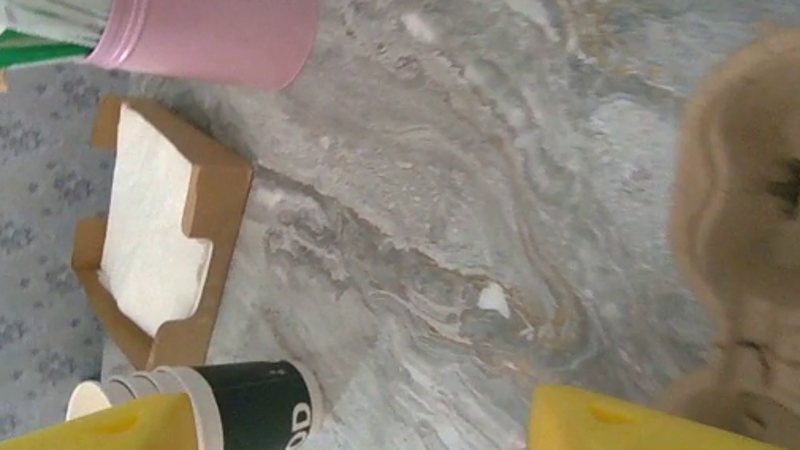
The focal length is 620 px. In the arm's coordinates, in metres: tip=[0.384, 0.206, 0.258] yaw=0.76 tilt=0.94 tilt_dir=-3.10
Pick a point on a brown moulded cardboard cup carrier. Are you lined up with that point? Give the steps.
Brown moulded cardboard cup carrier: at (767, 190)
Spot straight below the gripper: (717, 321)
Gap right in the picture ≈ 0.013 m
Gap up in the picture ≈ 0.046 m
Picture right, in the arm's axes = (cos(yaw), sin(yaw)) = (cos(0.76), sin(0.76)) = (0.725, 0.689)
Picture up, in the arm's axes = (-sin(yaw), cos(yaw)) = (-0.689, 0.725)
Move = gap right · picture right + gap up · picture up = 0.013 · (0.725, 0.689) + 0.046 · (-0.689, 0.725) = (-0.022, 0.042) m
New position = tip + move = (0.384, 0.206) + (-0.022, 0.042) = (0.362, 0.248) m
Distance to move = √((-0.022)² + 0.042²) = 0.047 m
Lined up (within 0.02 m)? 0.047 ≥ 0.02, so no
